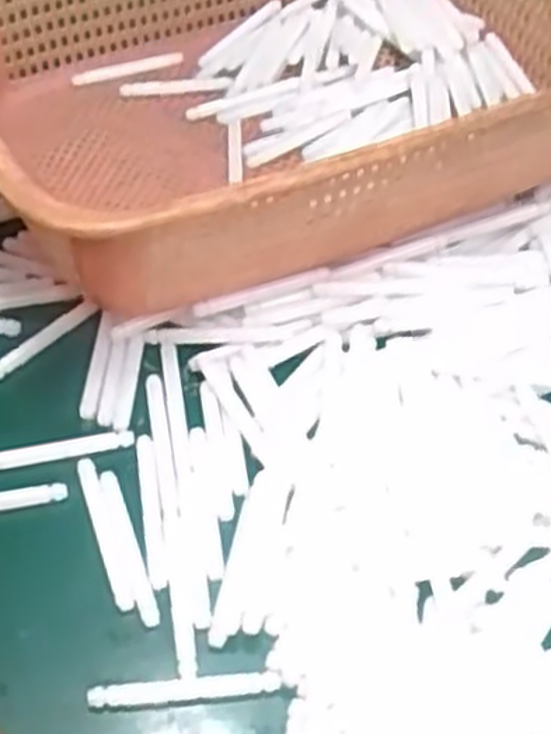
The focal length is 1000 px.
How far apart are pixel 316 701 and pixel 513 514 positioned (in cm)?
9.3

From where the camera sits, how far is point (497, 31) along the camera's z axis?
48.8 cm

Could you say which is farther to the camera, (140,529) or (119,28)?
(119,28)

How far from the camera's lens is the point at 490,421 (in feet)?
1.209

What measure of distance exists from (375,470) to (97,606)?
105 millimetres

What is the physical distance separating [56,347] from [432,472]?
0.150m

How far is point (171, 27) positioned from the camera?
0.497m

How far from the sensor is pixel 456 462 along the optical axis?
355mm

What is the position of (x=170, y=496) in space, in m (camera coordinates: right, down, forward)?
(-0.037, 0.045, 0.345)

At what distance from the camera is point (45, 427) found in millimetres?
365

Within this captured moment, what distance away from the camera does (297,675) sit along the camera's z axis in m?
0.308

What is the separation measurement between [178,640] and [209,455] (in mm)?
70

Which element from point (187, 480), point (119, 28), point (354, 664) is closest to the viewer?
point (354, 664)

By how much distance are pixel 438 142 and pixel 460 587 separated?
0.154m

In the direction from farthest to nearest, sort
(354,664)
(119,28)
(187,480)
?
(119,28)
(187,480)
(354,664)

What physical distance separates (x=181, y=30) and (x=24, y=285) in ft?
0.583

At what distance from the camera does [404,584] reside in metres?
0.322

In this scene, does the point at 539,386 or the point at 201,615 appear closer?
the point at 201,615

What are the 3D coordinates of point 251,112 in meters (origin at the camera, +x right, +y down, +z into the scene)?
(-0.012, -0.120, 0.469)

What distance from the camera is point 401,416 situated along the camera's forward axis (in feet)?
1.196

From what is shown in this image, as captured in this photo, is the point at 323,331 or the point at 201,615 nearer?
the point at 201,615

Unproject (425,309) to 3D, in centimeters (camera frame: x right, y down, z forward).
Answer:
(5.8, -2.3, 39.4)

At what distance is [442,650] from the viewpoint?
1.030ft
